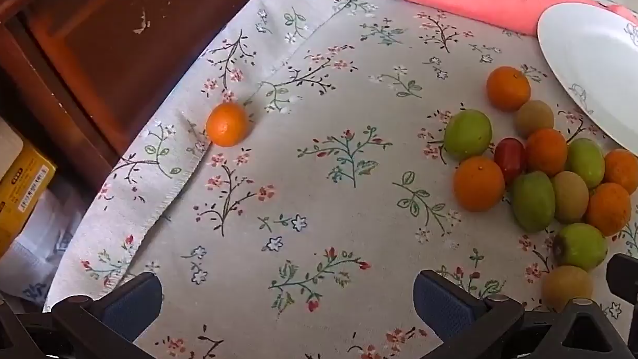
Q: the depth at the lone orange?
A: 25.1 cm, roughly.
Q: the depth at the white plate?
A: 24.2 cm, roughly.
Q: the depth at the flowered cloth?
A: 23.0 cm, roughly.
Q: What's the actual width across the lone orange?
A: The lone orange: about 2.9 cm.
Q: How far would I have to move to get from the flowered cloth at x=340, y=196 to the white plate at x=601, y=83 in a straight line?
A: 25.2 cm
